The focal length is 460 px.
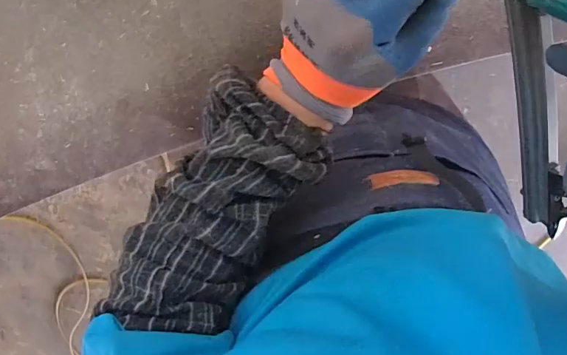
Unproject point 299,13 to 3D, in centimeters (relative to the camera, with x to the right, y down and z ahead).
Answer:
(0.8, -10.6, 28.3)

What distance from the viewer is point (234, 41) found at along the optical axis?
48.2cm

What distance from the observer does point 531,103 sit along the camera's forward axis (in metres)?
0.278

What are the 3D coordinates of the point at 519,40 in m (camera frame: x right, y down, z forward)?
(0.150, -0.092, 0.258)

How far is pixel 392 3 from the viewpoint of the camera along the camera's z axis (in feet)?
0.827

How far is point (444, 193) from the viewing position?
1.223ft

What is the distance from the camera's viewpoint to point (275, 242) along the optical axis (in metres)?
0.371

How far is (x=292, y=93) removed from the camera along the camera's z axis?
12.71 inches

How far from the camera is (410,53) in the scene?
11.47 inches

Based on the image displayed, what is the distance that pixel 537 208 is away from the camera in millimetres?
322

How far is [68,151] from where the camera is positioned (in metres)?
0.535
